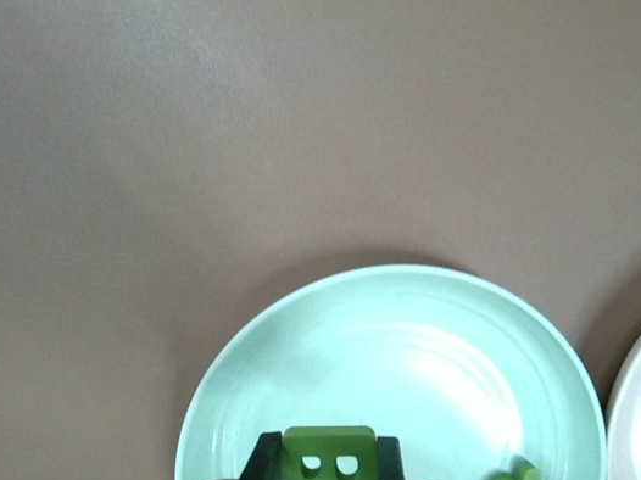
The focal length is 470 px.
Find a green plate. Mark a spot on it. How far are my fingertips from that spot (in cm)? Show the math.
Where the fingertips would meet: pixel (328, 476), depth ~ 16.4 cm
Green plate: pixel (429, 356), depth ~ 23.0 cm
Ahead = object depth - fingertip depth = 23.0 - 16.4 = 6.6 cm
Right of the fingertips ~ 4.5 cm
Down from the fingertips ~ -3.4 cm
Distance = sqrt(ahead**2 + right**2 + down**2) = sqrt(6.6**2 + 4.5**2 + (-3.4)**2) = 8.7 cm
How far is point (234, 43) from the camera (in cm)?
21.0
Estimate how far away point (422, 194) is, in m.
0.23
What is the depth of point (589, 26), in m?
0.22
